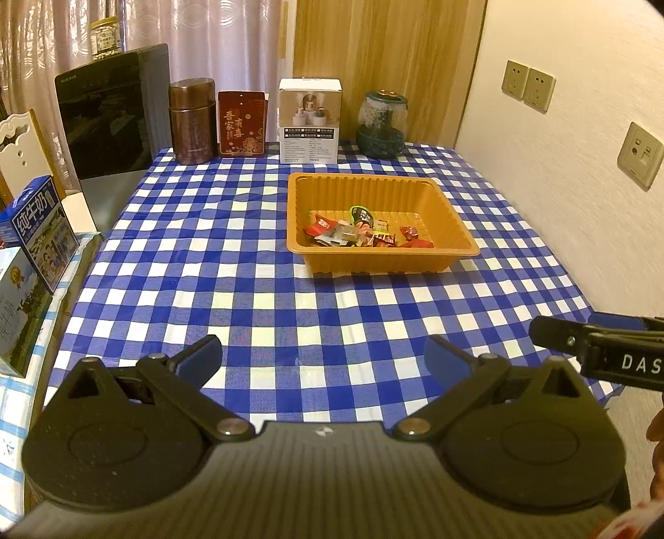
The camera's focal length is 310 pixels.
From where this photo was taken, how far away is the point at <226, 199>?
It's about 55.8 cm away.
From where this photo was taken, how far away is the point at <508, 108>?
It's about 59.3 cm away.
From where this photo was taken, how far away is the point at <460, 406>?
It's about 6.4 cm away.
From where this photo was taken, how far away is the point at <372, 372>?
It's about 33.0 cm away.
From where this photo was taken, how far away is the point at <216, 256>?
It's about 44.5 cm away.
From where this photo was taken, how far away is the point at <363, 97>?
It's about 72.2 cm away.
